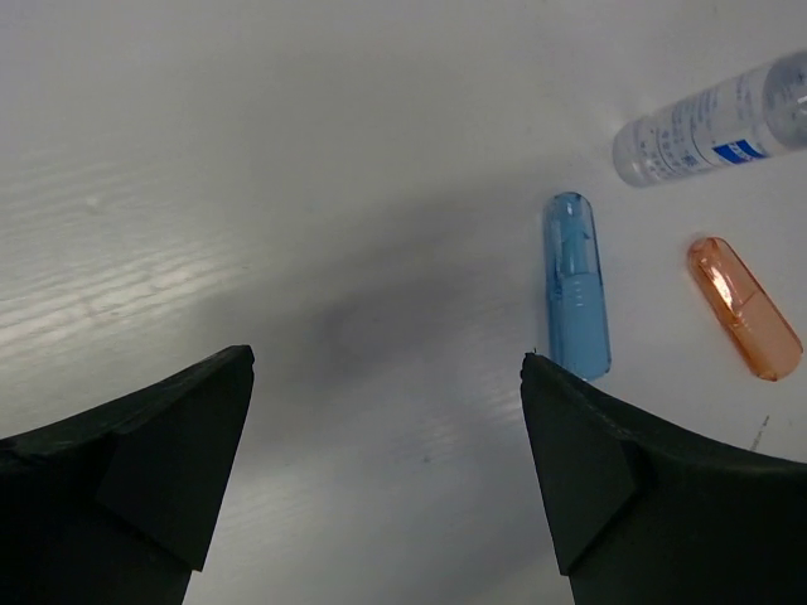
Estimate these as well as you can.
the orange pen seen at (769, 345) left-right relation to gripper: right
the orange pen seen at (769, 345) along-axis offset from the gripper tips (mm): 61
